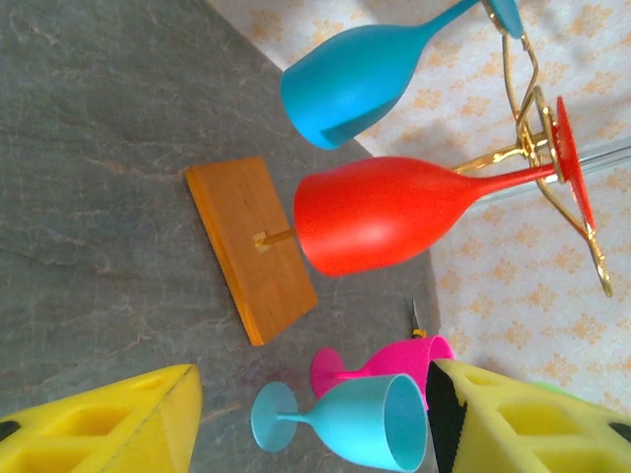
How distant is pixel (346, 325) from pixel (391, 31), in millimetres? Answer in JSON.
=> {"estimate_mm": 432}
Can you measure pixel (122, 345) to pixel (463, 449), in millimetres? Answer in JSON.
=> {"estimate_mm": 328}
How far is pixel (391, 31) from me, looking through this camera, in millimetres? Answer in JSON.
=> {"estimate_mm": 283}
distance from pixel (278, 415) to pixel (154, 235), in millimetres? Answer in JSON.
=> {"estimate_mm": 245}
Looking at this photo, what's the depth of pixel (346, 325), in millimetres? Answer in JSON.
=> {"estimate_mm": 603}
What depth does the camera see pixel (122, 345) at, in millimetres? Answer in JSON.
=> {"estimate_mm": 333}
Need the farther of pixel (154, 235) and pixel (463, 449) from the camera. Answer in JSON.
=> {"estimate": "pixel (154, 235)"}
